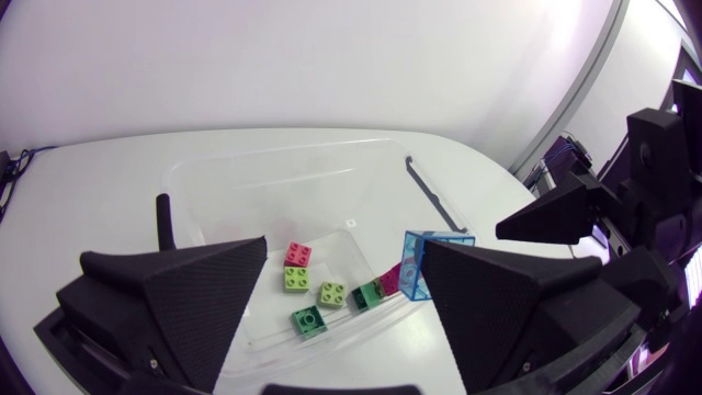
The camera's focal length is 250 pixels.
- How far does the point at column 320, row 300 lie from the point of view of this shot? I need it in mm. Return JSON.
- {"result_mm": 298}
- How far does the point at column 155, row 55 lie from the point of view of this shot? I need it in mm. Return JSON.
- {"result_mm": 314}
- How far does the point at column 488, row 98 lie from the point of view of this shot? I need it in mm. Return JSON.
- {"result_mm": 760}
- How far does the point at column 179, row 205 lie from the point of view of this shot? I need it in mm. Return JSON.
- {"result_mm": 187}
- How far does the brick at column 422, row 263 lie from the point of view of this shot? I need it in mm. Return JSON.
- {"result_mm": 96}
